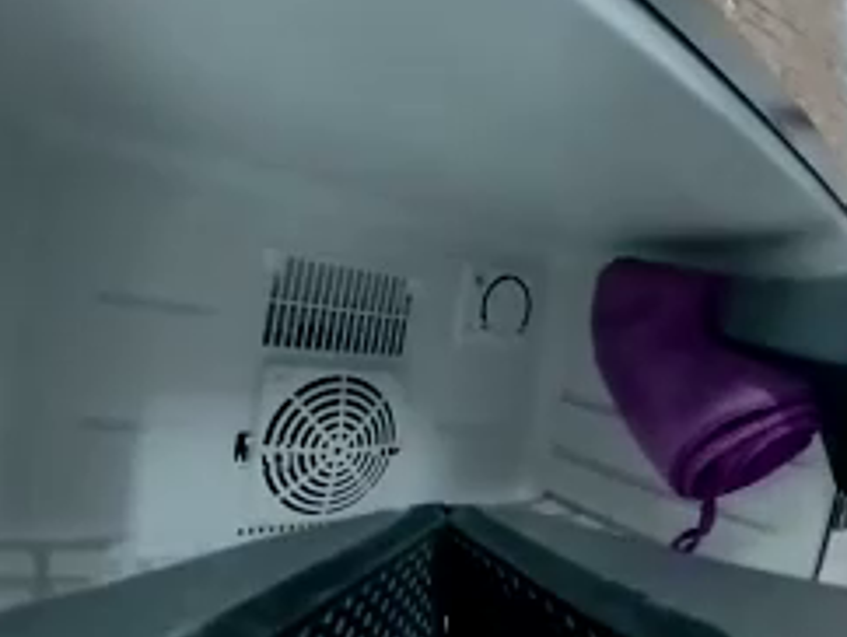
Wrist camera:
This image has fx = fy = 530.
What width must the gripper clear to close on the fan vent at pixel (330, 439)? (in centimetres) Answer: 8.5 centimeters
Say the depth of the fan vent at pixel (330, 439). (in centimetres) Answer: 28.4 centimeters
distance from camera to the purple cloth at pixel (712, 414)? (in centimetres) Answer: 20.3 centimeters
